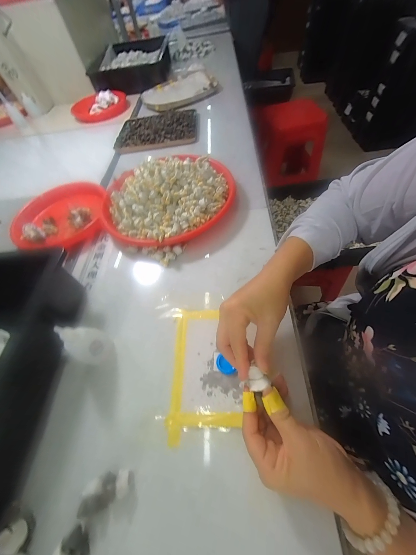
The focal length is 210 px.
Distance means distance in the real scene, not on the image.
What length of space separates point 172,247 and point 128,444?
0.294 m

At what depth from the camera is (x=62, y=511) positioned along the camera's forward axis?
22.1cm

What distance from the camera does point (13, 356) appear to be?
1.033ft

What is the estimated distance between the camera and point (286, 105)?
1248 millimetres

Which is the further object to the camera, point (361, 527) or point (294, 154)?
point (294, 154)

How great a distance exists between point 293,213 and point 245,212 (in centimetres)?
36.0

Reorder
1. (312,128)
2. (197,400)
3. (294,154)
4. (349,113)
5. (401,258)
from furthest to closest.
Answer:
(349,113) → (294,154) → (312,128) → (197,400) → (401,258)

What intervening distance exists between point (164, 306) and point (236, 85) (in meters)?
1.086

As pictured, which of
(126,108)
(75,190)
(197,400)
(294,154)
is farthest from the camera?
(294,154)

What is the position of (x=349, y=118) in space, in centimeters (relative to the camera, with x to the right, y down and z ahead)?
(134.8, -151.9, 202.7)

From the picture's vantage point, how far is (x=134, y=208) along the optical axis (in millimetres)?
433

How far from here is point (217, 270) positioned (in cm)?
37.4

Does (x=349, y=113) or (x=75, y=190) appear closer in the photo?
(x=75, y=190)

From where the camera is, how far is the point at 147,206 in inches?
17.41

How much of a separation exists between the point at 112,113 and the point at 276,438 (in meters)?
1.157

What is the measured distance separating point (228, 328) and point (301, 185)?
67.8 cm

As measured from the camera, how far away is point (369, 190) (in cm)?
25.9

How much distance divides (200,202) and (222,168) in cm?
12.9

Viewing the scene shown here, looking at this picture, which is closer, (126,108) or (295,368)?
(295,368)

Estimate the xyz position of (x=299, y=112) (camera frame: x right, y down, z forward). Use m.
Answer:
(0.511, -0.924, 1.192)

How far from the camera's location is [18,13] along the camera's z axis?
0.694 metres

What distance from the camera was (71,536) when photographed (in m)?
0.209

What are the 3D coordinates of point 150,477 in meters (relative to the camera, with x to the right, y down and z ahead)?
(-0.064, 0.224, 0.238)
